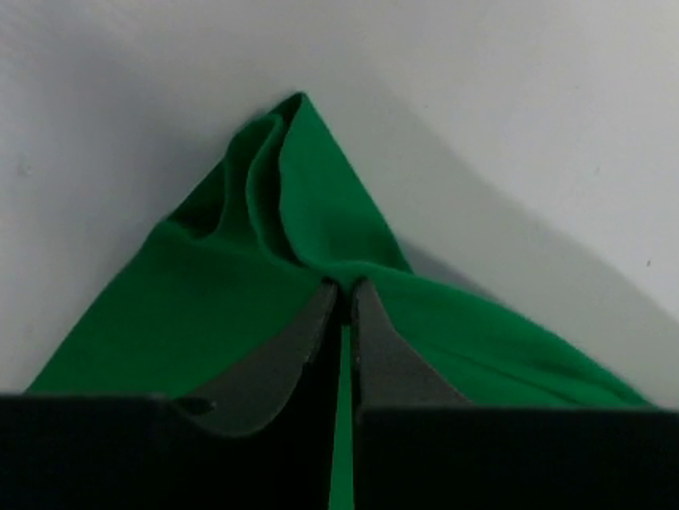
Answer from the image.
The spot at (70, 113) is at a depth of 8.9 inches.
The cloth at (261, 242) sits 9.8 inches from the camera.
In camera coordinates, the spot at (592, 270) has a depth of 14.7 inches.
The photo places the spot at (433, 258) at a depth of 12.6 inches.
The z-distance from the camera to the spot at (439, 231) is 12.4 inches.
